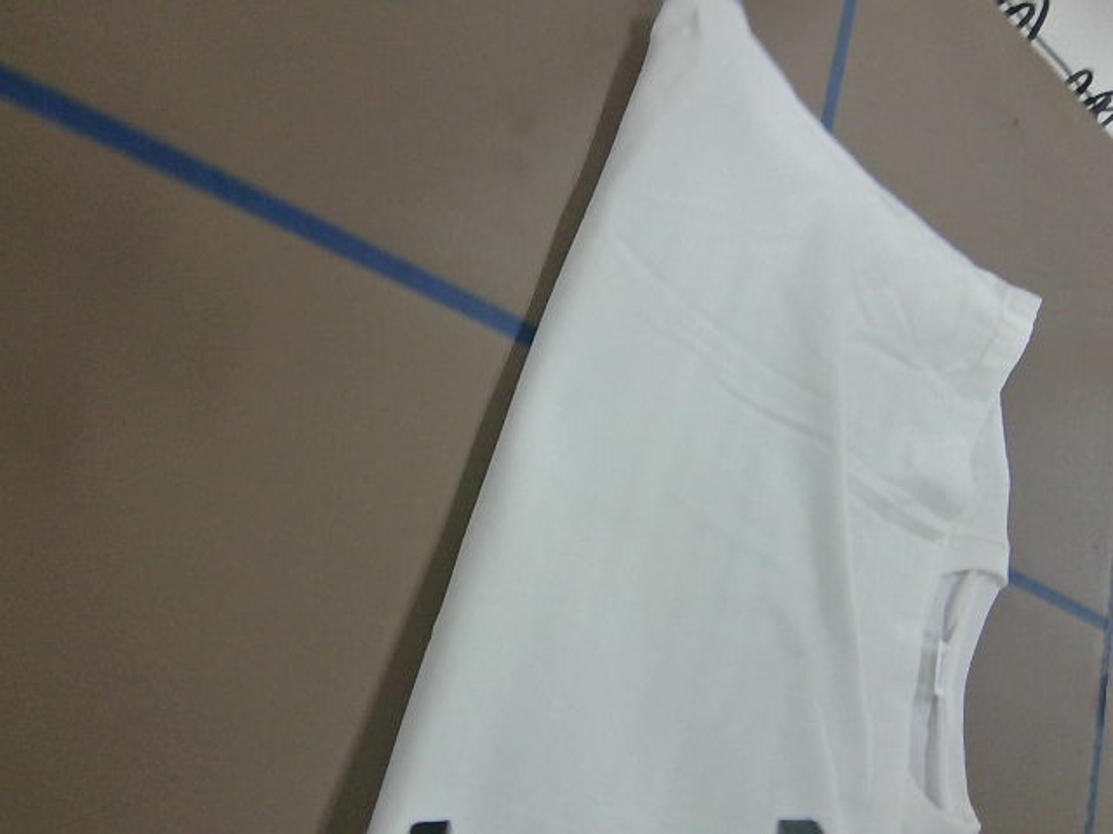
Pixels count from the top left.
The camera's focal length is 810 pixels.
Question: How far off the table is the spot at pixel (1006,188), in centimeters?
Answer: 0.0cm

